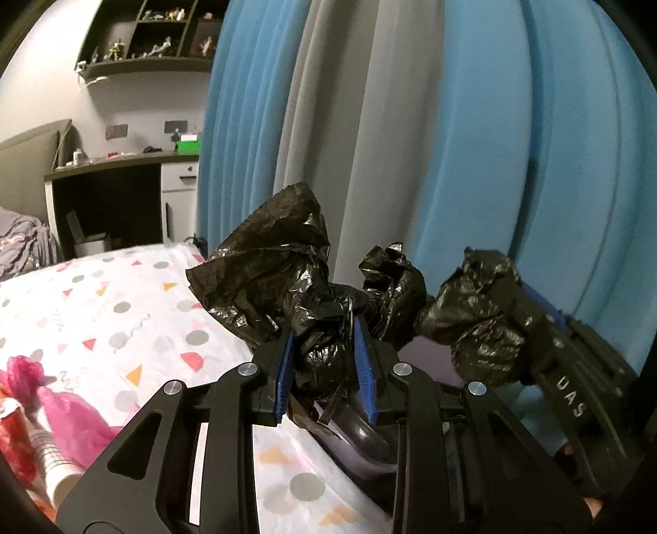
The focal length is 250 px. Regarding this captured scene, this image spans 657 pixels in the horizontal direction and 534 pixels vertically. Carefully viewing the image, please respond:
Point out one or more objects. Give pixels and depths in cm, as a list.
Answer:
- bed (123, 321): 26.7 cm
- crumpled black trash bag (288, 288): 12.6 cm

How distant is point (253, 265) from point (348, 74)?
366mm

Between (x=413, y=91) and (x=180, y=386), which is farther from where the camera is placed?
(x=413, y=91)

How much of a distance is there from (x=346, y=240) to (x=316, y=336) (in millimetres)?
289

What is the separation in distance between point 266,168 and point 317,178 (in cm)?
13.5

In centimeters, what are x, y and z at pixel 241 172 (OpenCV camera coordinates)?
(-22.1, -23.7, 60.9)

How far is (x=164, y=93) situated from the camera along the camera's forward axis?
1.157 m

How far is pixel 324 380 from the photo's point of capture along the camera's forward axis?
0.107 metres

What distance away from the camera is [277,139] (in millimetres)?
439

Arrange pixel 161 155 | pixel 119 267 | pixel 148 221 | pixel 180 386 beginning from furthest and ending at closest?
pixel 148 221 > pixel 161 155 > pixel 119 267 > pixel 180 386

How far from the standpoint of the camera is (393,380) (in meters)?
0.074

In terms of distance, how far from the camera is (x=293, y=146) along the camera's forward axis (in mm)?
368

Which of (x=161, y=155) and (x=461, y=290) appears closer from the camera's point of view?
(x=461, y=290)

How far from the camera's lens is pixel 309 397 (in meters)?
0.109

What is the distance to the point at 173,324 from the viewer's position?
29.5 centimetres

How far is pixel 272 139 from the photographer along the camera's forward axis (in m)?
0.440

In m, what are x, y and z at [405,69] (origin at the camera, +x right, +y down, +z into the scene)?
(0.110, -0.262, 0.252)

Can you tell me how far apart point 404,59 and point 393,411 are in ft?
1.243
